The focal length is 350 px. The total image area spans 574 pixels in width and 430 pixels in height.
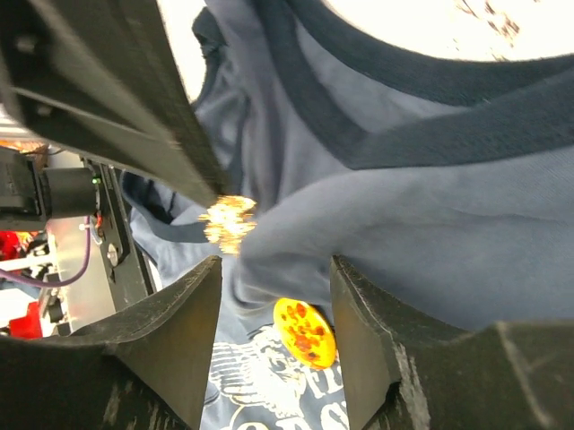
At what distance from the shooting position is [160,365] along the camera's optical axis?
0.252 ft

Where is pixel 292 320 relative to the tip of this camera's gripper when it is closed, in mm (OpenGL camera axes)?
(8, -33, -31)

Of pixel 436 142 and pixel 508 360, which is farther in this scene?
pixel 436 142

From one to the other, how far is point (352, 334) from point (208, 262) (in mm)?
63

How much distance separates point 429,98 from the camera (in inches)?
5.17

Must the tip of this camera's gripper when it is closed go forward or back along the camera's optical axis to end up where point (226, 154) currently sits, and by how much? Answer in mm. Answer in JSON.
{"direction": "forward", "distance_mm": 46}

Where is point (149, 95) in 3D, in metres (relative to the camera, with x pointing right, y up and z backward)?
(-0.047, 0.041, -0.117)

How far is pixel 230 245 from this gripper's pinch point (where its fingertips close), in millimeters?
23

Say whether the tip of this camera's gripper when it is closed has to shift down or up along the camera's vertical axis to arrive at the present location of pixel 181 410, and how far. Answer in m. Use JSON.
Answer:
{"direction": "down", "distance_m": 0.031}

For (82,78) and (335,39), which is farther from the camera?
(335,39)

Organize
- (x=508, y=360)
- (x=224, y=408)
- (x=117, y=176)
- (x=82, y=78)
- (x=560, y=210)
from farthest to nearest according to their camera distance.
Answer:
1. (x=117, y=176)
2. (x=224, y=408)
3. (x=82, y=78)
4. (x=560, y=210)
5. (x=508, y=360)

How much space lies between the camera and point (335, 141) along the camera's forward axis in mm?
151

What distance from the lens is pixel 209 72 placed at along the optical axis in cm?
22.2

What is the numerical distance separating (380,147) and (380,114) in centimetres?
3.0

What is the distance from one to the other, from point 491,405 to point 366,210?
3.32 inches

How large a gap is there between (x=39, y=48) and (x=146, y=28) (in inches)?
1.54

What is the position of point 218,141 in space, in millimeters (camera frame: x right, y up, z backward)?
(-40, 43, -200)

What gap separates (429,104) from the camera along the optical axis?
0.433 ft

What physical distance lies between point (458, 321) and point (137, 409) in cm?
11.1

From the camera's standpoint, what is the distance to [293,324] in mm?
181

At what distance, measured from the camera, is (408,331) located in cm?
7.0

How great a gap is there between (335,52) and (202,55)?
0.352 feet

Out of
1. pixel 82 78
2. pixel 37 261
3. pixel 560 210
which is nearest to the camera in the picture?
pixel 560 210

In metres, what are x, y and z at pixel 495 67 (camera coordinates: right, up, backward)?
(0.067, 0.049, -0.114)

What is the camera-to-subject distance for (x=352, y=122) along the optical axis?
0.507 ft

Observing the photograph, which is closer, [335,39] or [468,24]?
[468,24]

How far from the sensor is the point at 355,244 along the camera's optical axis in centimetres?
13.4
